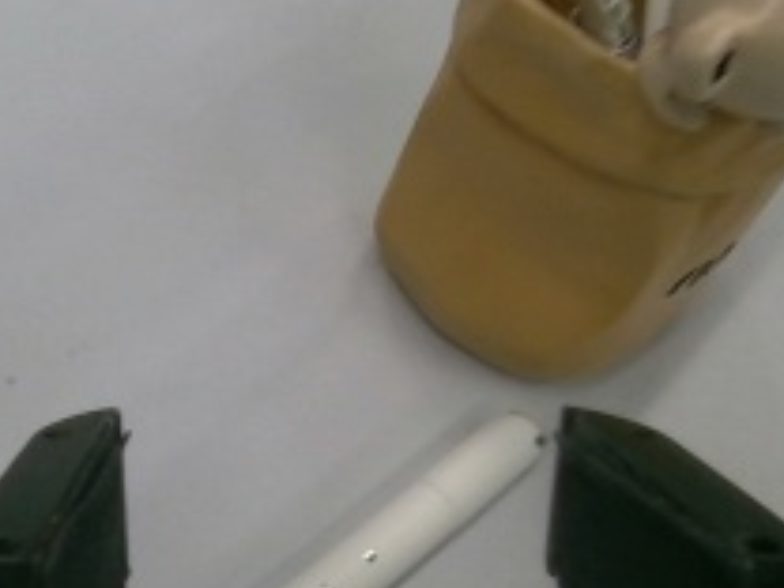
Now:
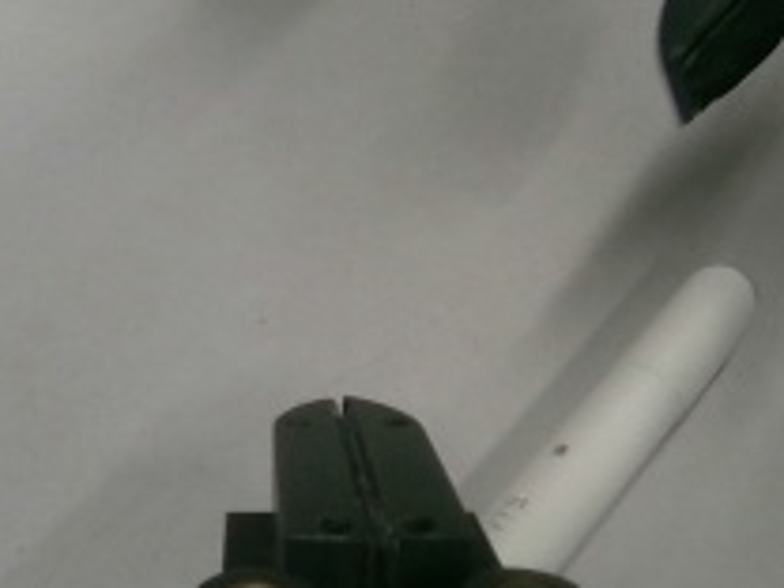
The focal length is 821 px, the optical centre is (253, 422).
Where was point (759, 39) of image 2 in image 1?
moved
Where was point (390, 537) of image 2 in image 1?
on the gripper
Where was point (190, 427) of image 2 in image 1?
out of view
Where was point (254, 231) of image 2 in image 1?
out of view
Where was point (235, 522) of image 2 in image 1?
on the gripper
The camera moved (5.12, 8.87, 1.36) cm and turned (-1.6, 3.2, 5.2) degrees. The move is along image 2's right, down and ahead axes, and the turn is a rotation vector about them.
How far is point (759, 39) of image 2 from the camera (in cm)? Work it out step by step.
Same point in image 1: it moved, so can't triangulate
Estimated depth: about 11.4 cm
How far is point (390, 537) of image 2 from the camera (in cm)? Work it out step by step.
Same point in image 1: it moves with the camera, so can't triangulate
Estimated depth: about 7.6 cm
